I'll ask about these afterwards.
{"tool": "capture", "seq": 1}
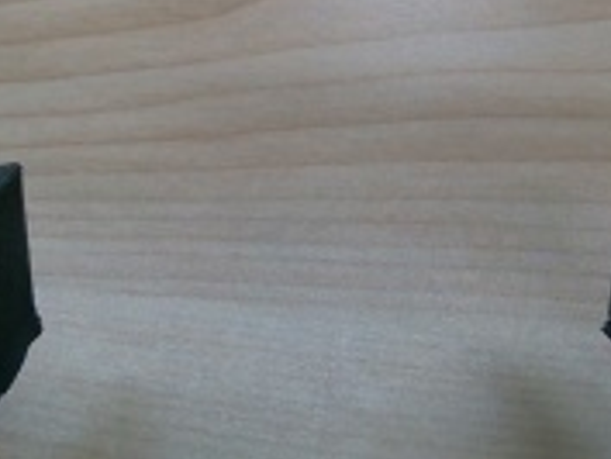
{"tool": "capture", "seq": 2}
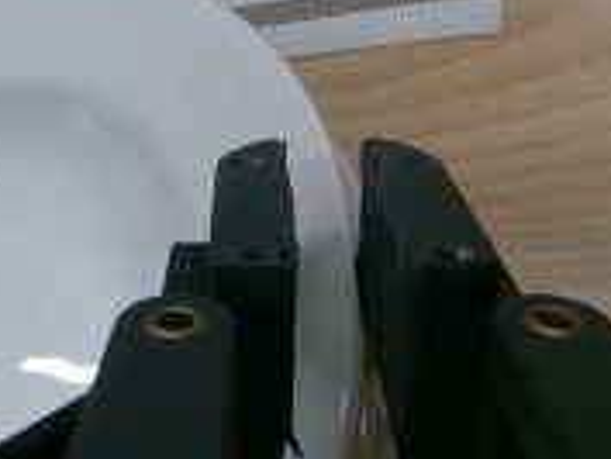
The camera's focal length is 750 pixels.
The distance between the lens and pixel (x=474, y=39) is 20 centimetres.
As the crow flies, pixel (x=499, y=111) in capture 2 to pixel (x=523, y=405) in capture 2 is 13 centimetres.
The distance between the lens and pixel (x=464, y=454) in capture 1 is 12 centimetres.
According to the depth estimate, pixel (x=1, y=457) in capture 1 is 12 centimetres from the camera.
